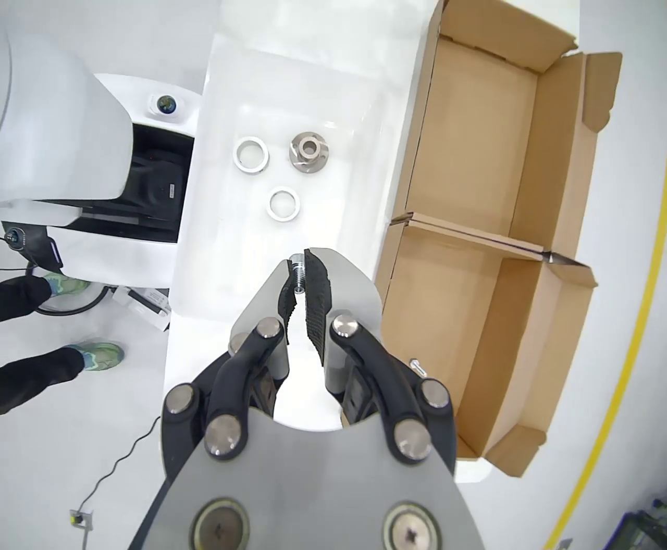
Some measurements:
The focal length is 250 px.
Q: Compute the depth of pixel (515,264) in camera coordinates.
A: About 37.7 cm
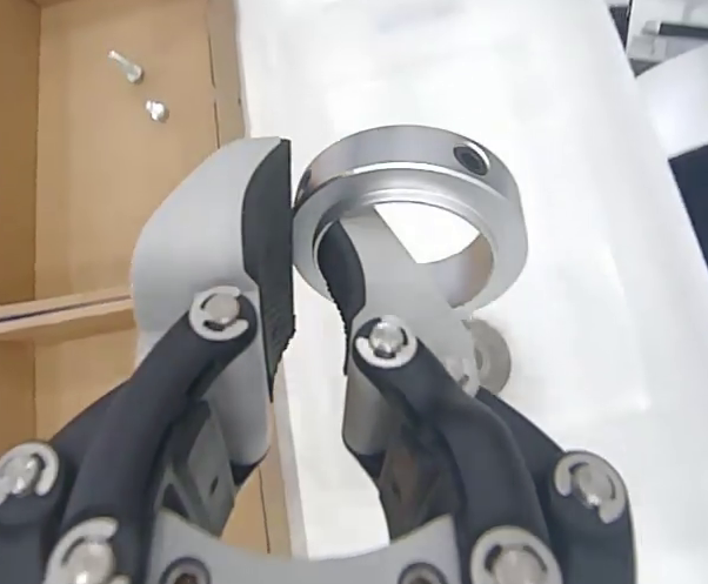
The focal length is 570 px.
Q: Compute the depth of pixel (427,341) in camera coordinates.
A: About 9.5 cm
